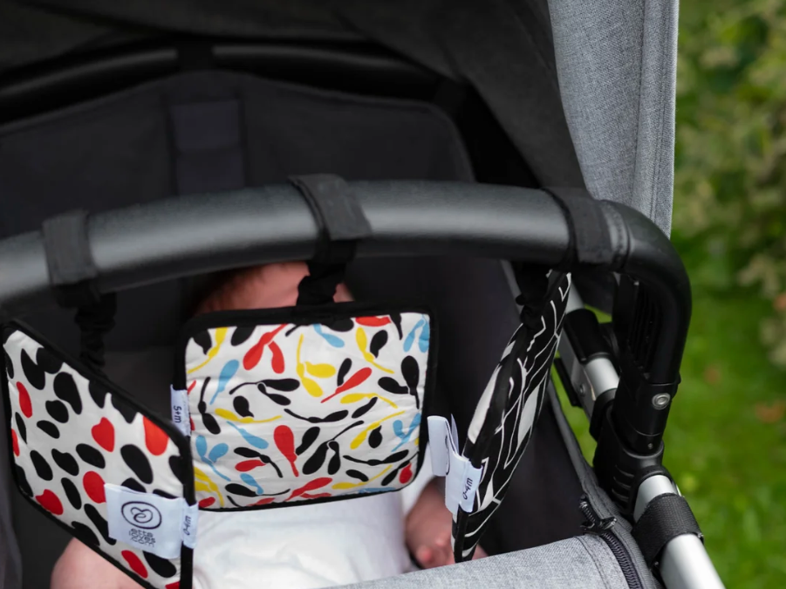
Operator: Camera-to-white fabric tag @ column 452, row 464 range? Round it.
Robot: around 93 cm
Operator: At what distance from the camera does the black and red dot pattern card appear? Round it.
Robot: around 88 cm
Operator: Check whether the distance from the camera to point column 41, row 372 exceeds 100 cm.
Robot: no
